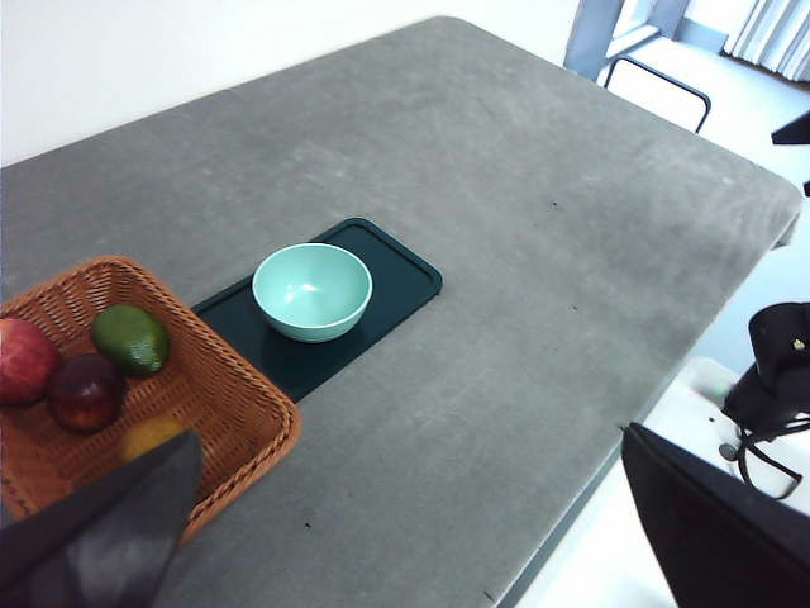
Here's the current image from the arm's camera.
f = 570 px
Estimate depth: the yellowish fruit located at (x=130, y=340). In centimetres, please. roughly 51.7 cm
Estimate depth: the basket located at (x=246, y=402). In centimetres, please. roughly 51.1 cm
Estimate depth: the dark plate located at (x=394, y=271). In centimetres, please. roughly 69.7 cm
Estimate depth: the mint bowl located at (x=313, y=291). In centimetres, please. roughly 65.3 cm
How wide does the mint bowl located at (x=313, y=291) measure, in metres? roughly 0.122 m
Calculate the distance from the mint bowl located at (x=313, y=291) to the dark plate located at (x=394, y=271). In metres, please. roughly 0.104 m
